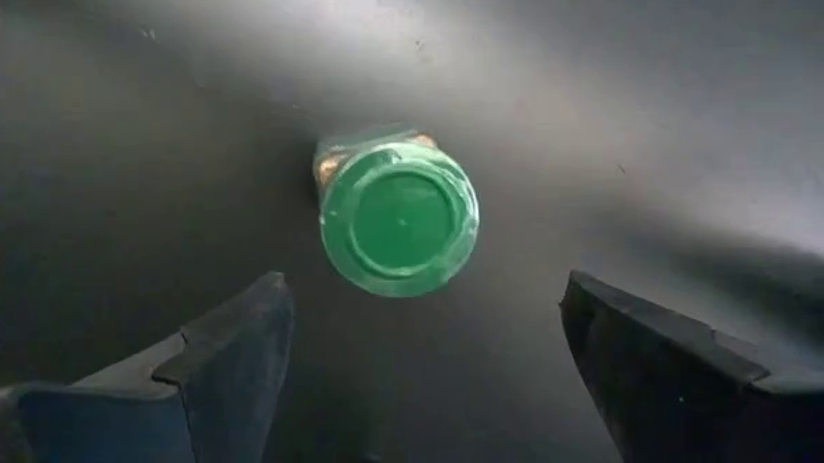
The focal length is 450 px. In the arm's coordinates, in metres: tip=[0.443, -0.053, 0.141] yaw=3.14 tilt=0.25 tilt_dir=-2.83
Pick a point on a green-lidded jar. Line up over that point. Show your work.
Green-lidded jar: pixel (396, 220)
Going straight down, the gripper lands at: (406, 271)
Error right in the image ~ -0.003 m
Error up in the image ~ 0.015 m
Image right, in the arm's axes = (cos(yaw), sin(yaw)) = (cos(3.14), sin(3.14)) = (-1.000, 0.002)
Image up, in the arm's axes = (-sin(yaw), cos(yaw)) = (-0.002, -1.000)
Move = error right * image right + error up * image up = -0.003 * (-1.000, 0.002) + 0.015 * (-0.002, -1.000) = (0.003, -0.015) m
Goal = tip + move = (0.443, -0.053) + (0.003, -0.015) = (0.446, -0.068) m
Length of the move = sqrt(0.003**2 + (-0.015)**2) = 0.015 m
Lined up before the move (within 0.02 m)? 0.015 < 0.02, so yes
